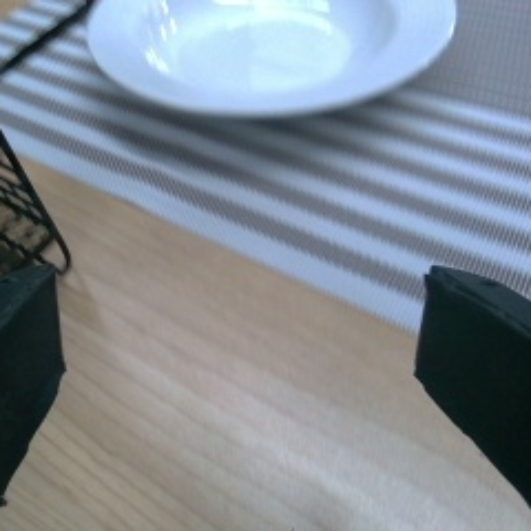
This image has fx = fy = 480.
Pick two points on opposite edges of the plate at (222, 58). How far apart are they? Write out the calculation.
True size ≈ 17.8 cm
Edge pixels: (96, 58), (434, 58)
Size in the image = 434 − 96 = 338 px
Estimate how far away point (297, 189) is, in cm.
24.0
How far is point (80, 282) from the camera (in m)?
0.222
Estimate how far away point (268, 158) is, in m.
0.256
